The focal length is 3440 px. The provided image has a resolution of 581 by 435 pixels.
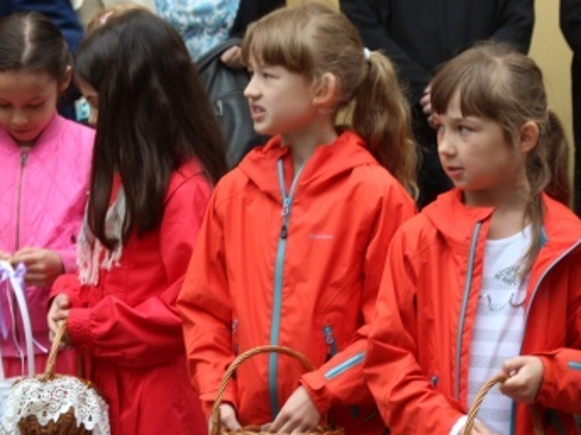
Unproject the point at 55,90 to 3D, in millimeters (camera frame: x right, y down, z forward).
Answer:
(-628, -339, 9196)

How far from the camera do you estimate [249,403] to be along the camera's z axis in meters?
7.98

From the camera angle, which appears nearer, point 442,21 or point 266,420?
point 266,420

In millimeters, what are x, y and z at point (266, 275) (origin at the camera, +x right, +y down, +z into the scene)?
(-55, 133, 7960)

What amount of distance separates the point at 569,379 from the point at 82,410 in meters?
1.49

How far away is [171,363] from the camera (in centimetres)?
866

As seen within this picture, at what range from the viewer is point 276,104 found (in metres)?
8.06

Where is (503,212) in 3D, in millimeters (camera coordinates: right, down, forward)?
(472, -11, 7603)

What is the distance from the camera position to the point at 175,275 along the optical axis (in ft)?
28.1

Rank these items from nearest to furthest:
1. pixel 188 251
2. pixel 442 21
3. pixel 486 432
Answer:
1. pixel 486 432
2. pixel 188 251
3. pixel 442 21

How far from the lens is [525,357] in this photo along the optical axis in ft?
23.4

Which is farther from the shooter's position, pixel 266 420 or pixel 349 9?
pixel 349 9

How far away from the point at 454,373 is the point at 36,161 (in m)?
2.05

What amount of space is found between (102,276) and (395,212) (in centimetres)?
98

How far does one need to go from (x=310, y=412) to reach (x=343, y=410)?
35 cm

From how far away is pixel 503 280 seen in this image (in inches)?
293

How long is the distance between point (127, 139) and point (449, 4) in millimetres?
4460

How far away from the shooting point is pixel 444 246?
7521 millimetres

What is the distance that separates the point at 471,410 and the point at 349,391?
0.80 meters

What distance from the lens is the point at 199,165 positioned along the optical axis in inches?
342

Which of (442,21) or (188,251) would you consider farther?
(442,21)

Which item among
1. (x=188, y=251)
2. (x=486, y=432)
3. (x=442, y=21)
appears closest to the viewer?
(x=486, y=432)

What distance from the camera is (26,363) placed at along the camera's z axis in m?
9.07
